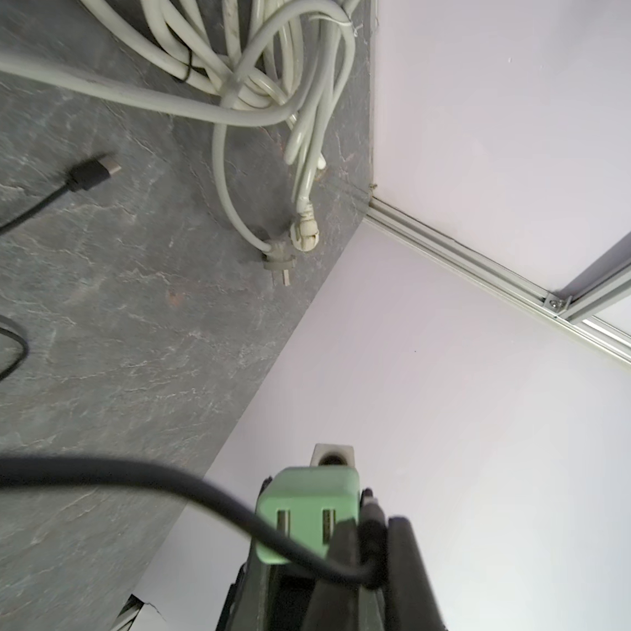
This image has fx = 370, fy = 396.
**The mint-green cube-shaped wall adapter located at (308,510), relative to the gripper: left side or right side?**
left

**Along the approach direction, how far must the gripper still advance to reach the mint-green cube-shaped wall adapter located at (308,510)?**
1.0 in

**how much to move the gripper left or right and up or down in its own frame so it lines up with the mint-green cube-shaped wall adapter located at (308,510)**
left by 0.7 in / down by 1.0 in

